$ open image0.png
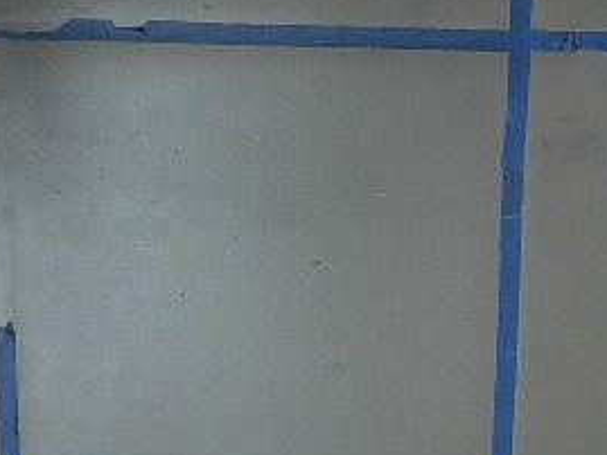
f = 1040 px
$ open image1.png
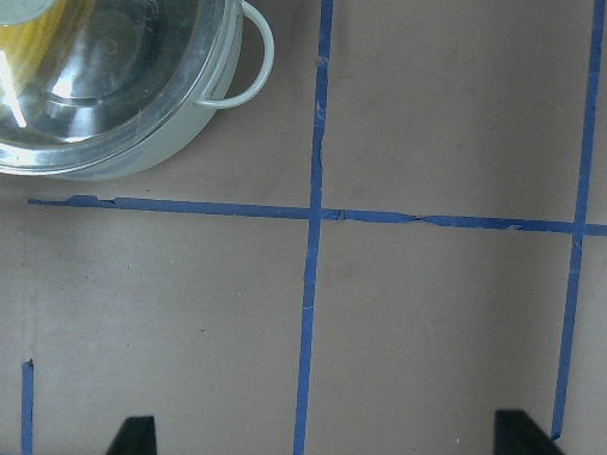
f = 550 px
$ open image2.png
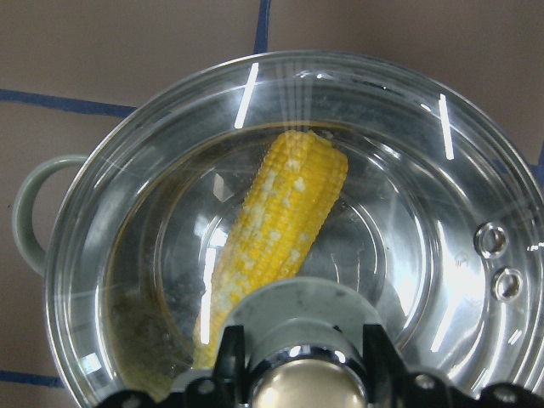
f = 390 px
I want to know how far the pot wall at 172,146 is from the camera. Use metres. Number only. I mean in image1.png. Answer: 0.411
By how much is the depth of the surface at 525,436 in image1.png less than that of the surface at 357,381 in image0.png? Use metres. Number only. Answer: 0.389
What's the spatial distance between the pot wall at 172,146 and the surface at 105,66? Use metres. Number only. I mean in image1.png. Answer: 0.086
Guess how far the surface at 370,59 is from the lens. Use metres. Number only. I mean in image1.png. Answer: 0.476
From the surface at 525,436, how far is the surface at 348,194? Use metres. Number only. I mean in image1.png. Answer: 0.364
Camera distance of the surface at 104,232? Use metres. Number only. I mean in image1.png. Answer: 0.478
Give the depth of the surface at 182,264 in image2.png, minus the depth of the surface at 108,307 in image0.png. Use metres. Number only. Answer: -0.303
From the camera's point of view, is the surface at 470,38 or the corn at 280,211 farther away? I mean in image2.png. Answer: surface at 470,38
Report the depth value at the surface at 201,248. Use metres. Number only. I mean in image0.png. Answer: 0.517
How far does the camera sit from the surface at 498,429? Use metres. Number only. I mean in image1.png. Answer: 0.145
